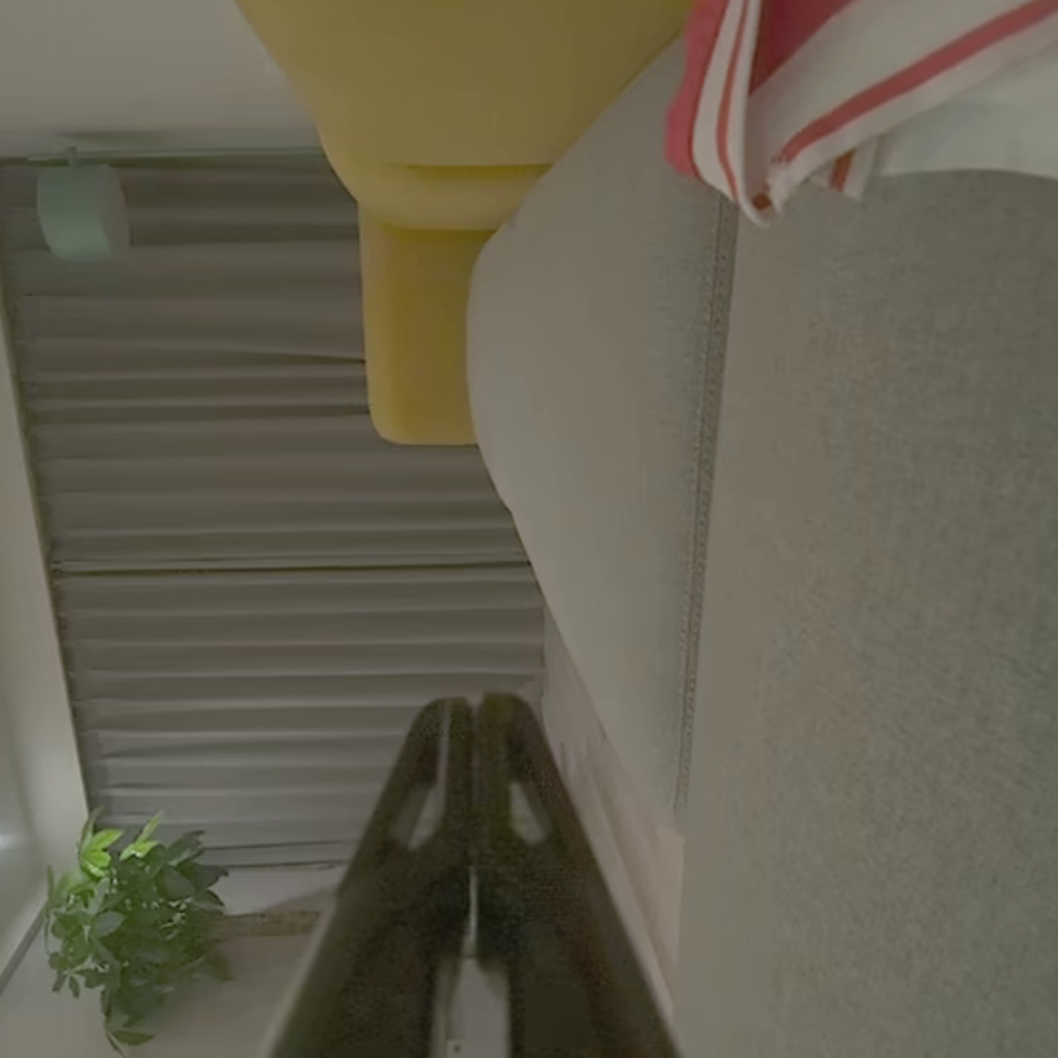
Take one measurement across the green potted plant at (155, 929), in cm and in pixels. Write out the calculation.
Actual span ≈ 64.6 cm
Opposite edges: (44, 936), (225, 926)
Apparent span = √((225 - 44)² + (936 - 926)²) = 181 px
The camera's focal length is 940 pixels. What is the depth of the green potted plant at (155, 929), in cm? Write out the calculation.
Distance from the camera = focal length × actual span / apparent span = 940 × 64.6 / 181 = 335.5 cm
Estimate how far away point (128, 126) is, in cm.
278.9
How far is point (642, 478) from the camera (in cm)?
63.4
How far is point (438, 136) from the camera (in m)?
1.19
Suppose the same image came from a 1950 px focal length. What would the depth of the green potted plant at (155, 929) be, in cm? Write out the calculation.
Distance from the camera = focal length × actual span / apparent span = 1950 × 64.6 / 181 = 696.0 cm
